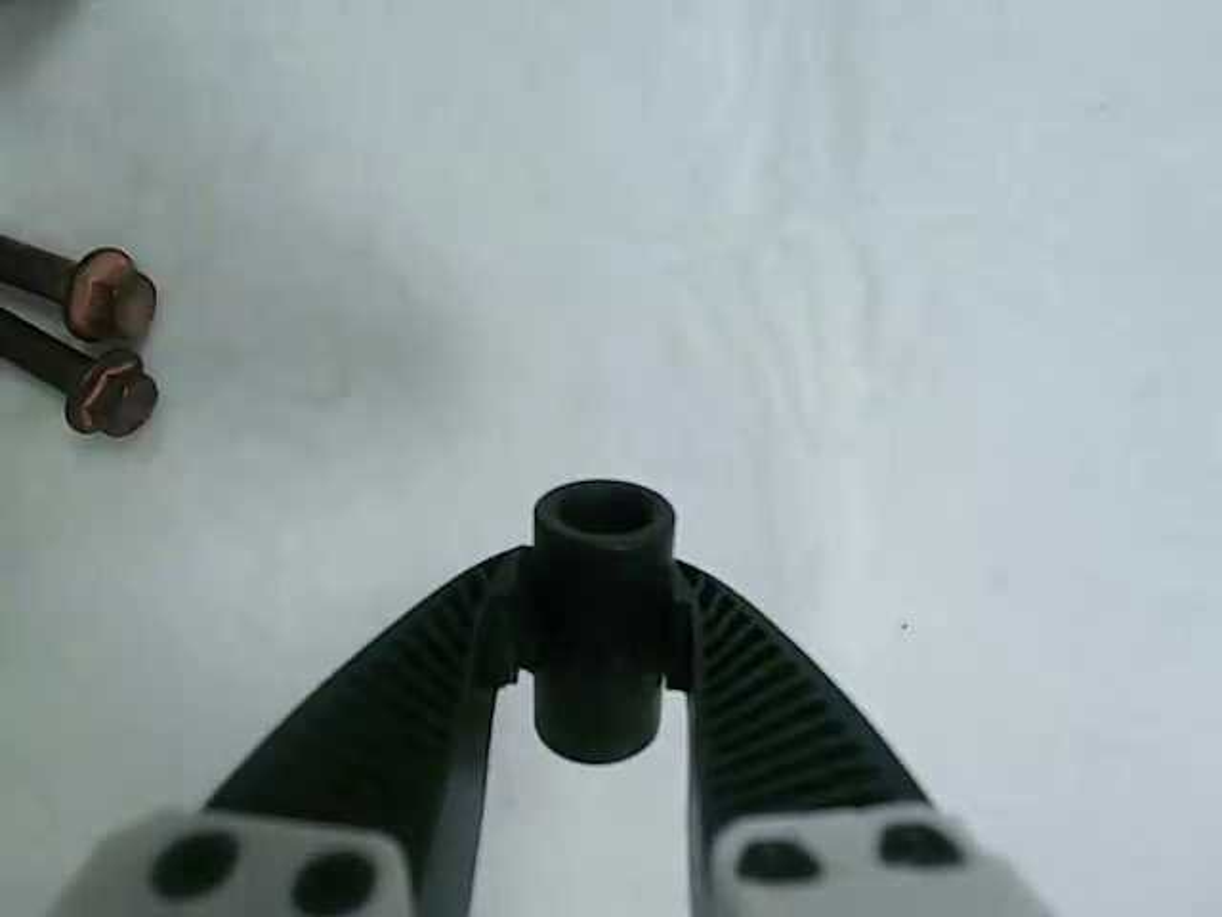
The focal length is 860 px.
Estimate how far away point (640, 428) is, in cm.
19.9
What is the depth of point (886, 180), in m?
0.186
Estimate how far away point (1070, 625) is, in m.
0.207
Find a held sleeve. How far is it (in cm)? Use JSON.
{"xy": [604, 640], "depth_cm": 12.0}
